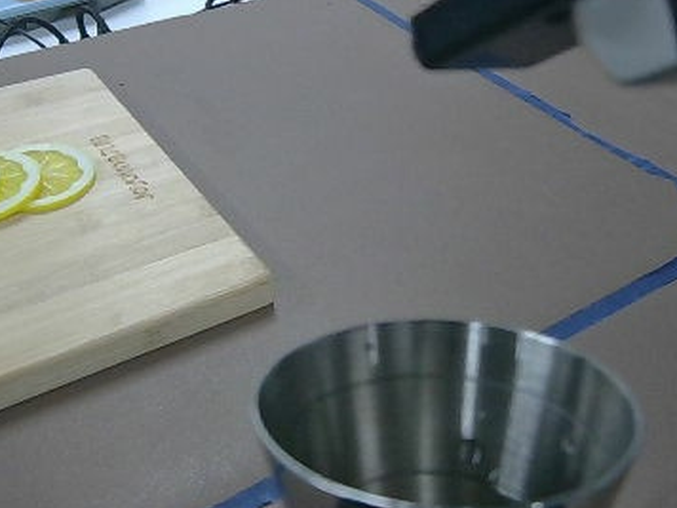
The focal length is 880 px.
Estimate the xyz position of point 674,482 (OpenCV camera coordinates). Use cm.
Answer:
(12.5, 8.5, 33.1)

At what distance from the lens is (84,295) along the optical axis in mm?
383

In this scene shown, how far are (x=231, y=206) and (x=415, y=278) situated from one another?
4.31 inches

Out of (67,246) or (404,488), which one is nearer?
(404,488)

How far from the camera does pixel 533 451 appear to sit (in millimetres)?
169

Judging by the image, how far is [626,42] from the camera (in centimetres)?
10.3

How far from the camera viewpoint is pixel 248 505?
321 millimetres

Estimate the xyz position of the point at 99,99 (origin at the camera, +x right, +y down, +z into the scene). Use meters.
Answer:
(-0.140, -0.091, 0.519)

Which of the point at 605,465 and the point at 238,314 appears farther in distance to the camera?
the point at 238,314

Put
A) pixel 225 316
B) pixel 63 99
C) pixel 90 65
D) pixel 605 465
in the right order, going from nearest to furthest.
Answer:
pixel 605 465
pixel 225 316
pixel 63 99
pixel 90 65

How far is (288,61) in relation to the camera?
0.599 metres

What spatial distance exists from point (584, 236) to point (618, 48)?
35.8 centimetres

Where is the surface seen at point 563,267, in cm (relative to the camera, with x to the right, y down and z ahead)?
(11.0, 0.6, 43.0)

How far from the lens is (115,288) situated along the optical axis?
38.7cm

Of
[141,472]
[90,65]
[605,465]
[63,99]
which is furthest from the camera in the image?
[90,65]

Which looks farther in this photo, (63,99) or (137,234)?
(63,99)

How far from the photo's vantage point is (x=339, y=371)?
168 millimetres

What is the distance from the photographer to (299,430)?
0.524ft

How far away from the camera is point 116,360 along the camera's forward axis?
0.372 meters

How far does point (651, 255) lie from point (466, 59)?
34.2 centimetres

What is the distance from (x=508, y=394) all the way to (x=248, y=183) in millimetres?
329

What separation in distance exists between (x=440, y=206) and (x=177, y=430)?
193mm
